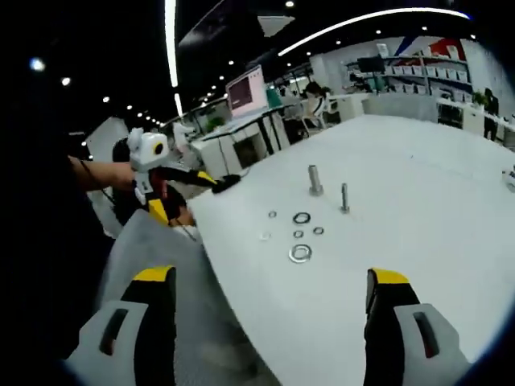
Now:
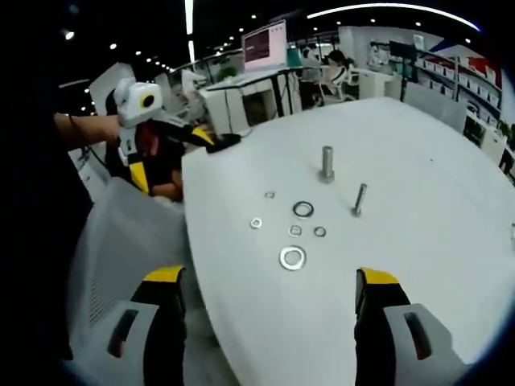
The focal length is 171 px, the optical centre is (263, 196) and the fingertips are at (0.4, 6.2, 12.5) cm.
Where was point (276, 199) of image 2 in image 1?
[278, 216]
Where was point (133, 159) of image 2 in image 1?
[150, 197]
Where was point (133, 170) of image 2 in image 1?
[153, 205]
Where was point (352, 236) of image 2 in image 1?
[346, 230]
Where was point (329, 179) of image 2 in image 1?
[319, 193]
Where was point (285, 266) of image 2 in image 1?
[294, 260]
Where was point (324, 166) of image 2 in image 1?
[313, 183]
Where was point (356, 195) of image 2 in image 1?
[341, 194]
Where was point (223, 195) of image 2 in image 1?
[232, 222]
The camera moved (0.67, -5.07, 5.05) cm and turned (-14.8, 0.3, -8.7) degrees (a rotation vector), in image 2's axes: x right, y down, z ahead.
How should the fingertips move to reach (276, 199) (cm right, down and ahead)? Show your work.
In image 1: (278, 216)
Lens distortion: small
Without the rotation = (278, 216) rotated by (14.8, -0.3, 8.7) degrees = (277, 174)
Shift in y = 174 − 199 = -25 px
Pixels from centre = 174 − 196 = -22 px
Depth = (focal length × move down − pixels from centre × move ahead) / shift = (171 × (-5.07) − (-22) × 5.05) / (-25) = (-866.97 − (-111.1)) / (-25) = -755.87 / (-25) = 30.2 cm
Right of the camera = (x − centre x) × depth / focal length = (276 − 263) × 30.2 / 171 = 2.3 cm
Down from the camera = (y − centre y) × depth / focal length = (199 − 196) × 30.2 / 171 = 0.5 cm
From the fingertips = (right, down, depth) − fingertips = (2.3, 0.5, 30.2) − (0.4, 6.2, 12.5) = (1.9, -5.7, 17.7) cm
Between the fingers? no
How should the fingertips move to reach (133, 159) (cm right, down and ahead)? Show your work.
In image 1: (150, 197)
Lens distortion: too large to triangulate
Estimated depth ≈ 19.6 cm
Right of the camera ≈ -19.4 cm
Down from the camera ≈ -5.5 cm
From the fingertips = (right, down, depth) − fingertips = (-19.4, -5.5, 19.6) − (0.4, 6.2, 12.5) = (-19.8, -11.7, 7.1) cm
Between the fingers? no
